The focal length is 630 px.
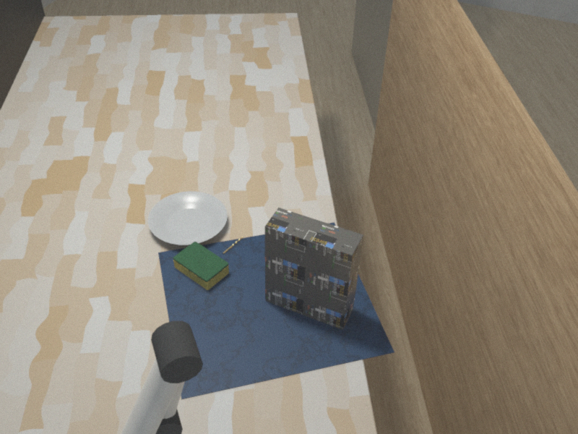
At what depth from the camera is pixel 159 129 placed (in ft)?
5.731

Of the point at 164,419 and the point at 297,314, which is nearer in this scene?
the point at 164,419

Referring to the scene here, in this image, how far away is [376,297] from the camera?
2.404 meters

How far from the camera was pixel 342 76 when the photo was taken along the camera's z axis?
3604 millimetres

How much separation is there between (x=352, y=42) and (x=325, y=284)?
2.994m

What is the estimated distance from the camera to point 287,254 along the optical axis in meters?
1.180

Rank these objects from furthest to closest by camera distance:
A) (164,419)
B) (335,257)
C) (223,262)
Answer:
1. (223,262)
2. (335,257)
3. (164,419)

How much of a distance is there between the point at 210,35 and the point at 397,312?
3.954 feet

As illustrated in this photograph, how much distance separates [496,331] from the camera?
4.760ft

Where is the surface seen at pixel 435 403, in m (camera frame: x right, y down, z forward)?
(0.456, 0.582, 1.960)

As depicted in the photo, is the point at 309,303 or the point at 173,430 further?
the point at 309,303

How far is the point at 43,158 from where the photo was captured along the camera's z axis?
1.642 m

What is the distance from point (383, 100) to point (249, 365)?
160.0cm

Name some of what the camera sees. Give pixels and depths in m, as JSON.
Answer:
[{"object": "plate", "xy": [187, 218], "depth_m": 1.481}, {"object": "sponge", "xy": [201, 265], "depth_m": 1.332}]

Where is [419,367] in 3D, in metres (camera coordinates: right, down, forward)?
(0.442, 0.508, 2.130)

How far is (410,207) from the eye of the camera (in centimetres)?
217.7

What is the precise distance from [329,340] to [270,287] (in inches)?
6.16

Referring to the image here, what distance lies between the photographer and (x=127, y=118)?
5.857ft
